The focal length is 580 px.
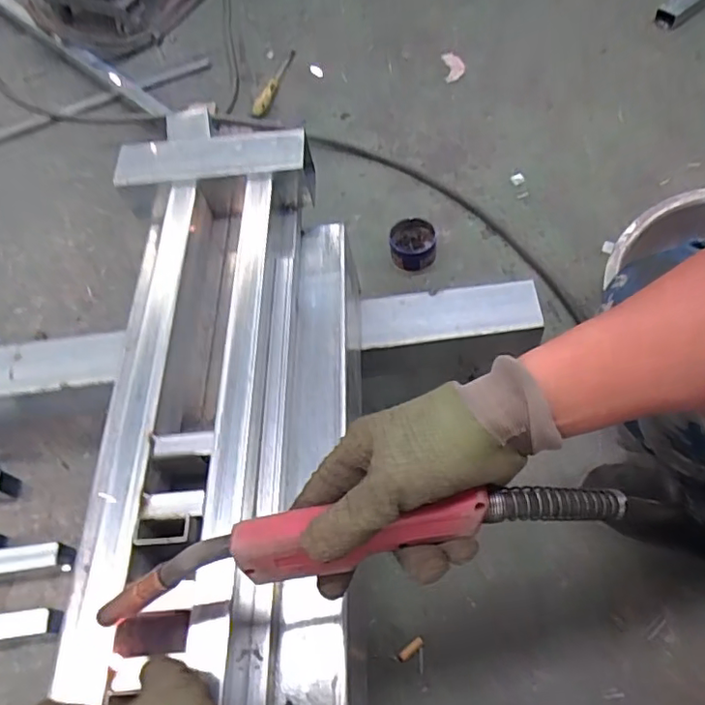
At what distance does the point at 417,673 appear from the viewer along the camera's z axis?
2.204 feet

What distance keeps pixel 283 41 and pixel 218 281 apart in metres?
0.899

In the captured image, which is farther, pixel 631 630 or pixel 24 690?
pixel 24 690

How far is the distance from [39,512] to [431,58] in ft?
3.806

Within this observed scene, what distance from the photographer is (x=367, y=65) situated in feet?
4.190

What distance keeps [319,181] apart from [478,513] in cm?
88.1

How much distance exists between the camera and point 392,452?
1.023ft

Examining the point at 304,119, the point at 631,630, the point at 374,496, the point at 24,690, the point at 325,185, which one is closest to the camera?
the point at 374,496

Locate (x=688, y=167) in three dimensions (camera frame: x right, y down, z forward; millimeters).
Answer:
(631, -343, 1032)

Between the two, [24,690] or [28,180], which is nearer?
[24,690]

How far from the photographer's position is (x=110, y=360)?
0.776 metres

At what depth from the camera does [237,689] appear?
1.388ft

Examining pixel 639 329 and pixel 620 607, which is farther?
pixel 620 607

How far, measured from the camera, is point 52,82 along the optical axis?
1309 mm

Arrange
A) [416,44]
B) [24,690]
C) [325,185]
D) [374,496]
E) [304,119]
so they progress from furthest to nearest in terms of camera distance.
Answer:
1. [416,44]
2. [304,119]
3. [325,185]
4. [24,690]
5. [374,496]

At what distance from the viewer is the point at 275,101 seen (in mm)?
1242

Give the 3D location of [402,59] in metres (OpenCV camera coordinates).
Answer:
(0.121, -0.639, 1.302)

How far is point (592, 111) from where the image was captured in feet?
3.693

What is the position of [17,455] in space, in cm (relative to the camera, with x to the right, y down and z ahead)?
(-47.8, 15.5, 89.6)

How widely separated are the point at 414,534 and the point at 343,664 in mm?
192

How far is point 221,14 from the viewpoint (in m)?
1.372

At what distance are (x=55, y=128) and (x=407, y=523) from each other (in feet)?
3.787

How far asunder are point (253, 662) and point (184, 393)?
0.241 meters
